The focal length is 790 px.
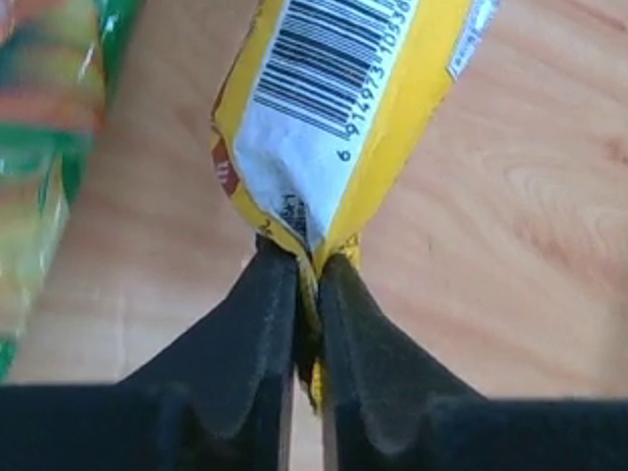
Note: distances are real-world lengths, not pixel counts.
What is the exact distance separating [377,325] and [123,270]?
4.00 inches

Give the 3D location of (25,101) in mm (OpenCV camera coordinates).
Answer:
(-56, -26, 151)

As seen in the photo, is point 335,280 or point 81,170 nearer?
point 335,280

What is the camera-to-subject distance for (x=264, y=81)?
0.12m

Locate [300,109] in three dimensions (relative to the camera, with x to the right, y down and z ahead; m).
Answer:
(-0.002, -0.020, 0.121)

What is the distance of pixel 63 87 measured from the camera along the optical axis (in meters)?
0.15

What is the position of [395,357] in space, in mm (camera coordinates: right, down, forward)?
(9, 14, 92)

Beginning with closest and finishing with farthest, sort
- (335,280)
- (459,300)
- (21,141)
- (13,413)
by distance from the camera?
(13,413), (335,280), (21,141), (459,300)

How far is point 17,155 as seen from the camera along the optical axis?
0.15 m

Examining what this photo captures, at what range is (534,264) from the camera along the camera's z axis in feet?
0.80

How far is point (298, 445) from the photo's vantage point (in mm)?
216

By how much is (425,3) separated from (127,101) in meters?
0.09

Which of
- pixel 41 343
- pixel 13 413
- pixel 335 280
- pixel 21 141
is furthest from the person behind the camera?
pixel 41 343

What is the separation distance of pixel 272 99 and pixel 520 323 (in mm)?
150

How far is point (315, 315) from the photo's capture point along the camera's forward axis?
0.12 metres

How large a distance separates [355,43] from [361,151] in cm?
1.7

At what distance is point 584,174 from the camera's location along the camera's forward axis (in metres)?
0.25

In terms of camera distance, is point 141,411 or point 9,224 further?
point 9,224

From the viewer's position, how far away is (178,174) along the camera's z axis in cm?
19.2

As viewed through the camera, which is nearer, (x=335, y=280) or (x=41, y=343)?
(x=335, y=280)

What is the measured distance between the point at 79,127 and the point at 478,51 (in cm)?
12.2

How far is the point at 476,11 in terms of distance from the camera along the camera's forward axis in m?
0.13

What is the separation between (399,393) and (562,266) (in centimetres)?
18.3
